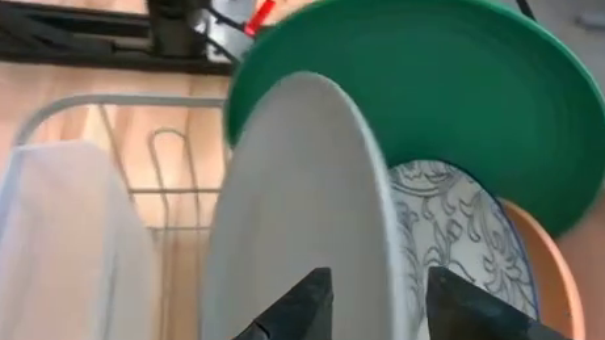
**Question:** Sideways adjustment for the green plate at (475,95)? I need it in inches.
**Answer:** Maybe 2.4 in right.

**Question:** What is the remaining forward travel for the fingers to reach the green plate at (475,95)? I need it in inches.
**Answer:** 6.4 in.

